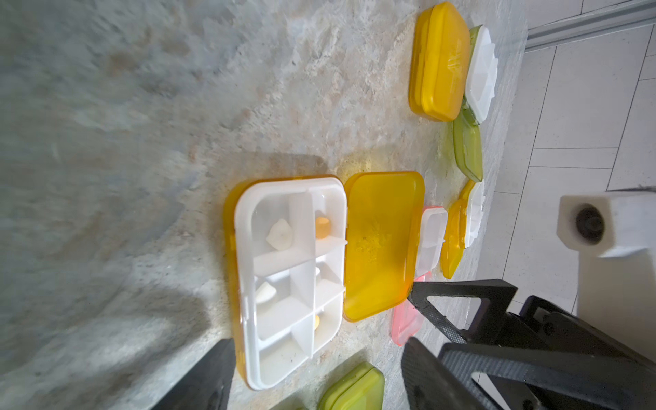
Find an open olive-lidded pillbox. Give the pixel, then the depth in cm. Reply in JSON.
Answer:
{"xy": [480, 71], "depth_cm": 24.3}

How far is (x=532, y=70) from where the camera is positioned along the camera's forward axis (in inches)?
19.78

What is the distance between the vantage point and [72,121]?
0.199ft

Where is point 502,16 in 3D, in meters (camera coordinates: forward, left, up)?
(0.318, -0.256, 0.258)

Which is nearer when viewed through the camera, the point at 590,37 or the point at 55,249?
the point at 55,249

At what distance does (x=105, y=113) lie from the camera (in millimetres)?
65

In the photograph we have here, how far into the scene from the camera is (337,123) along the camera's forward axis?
0.13m

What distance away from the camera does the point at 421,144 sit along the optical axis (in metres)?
0.21

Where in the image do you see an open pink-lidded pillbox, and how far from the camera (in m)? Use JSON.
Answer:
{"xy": [431, 234], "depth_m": 0.234}

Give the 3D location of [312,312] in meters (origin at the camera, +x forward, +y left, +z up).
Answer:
(0.117, 0.003, -0.046)

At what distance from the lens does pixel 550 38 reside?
470 mm

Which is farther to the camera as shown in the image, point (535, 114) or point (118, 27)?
point (535, 114)

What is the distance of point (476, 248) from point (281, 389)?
51.5 cm

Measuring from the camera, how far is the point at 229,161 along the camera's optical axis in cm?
9.1

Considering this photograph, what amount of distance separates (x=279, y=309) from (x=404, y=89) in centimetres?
16.9

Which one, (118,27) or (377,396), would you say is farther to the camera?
(377,396)

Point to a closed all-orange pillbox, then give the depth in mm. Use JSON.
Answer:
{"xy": [438, 59], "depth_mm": 172}

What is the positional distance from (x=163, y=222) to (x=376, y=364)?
0.22m

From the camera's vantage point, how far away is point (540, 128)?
1.639 feet

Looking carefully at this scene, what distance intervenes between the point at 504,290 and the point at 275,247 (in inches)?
7.43
